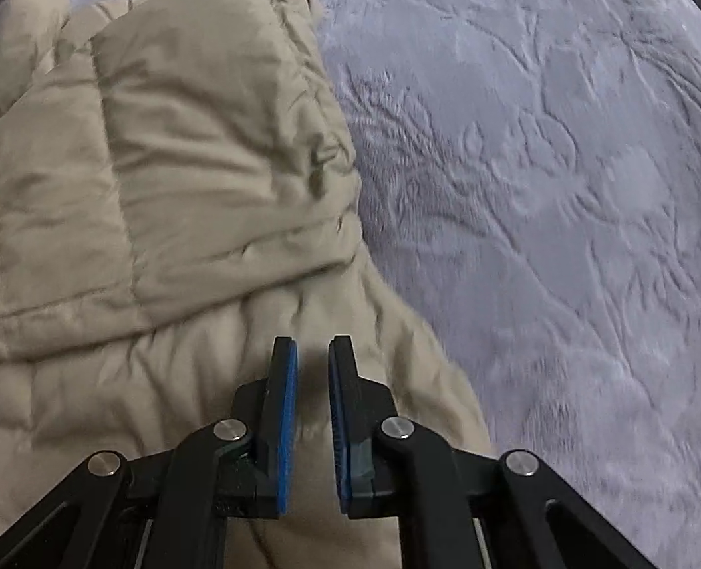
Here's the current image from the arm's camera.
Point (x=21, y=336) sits 6.3 in from the camera.
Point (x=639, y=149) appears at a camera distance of 5.3 in.
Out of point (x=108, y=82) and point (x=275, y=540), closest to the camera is point (x=275, y=540).
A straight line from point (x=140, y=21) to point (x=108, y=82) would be 1.5 in long.
